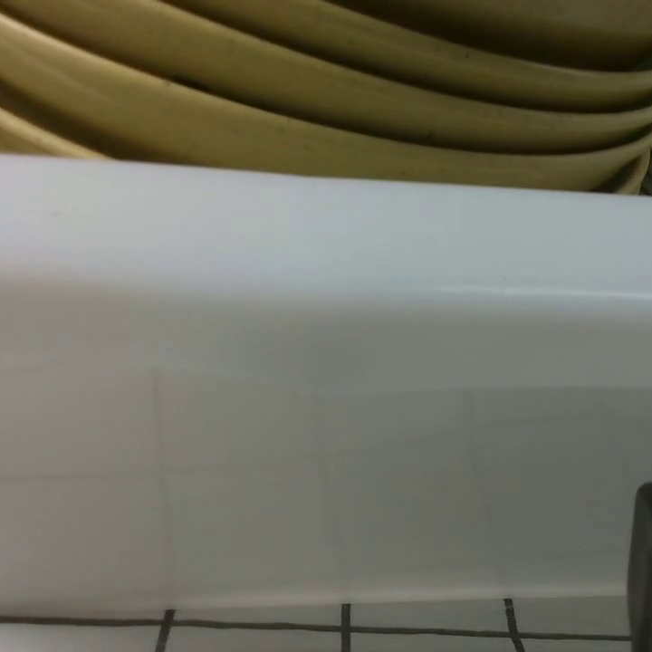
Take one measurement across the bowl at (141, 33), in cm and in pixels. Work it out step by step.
True size ≈ 12.9 cm
Edges: (45, 32), (638, 128)
Apparent size = √((638 - 45)² + (128 - 32)²) = 601 px
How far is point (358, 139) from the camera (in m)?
0.16
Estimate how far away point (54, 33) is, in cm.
15.3
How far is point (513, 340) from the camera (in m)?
0.10
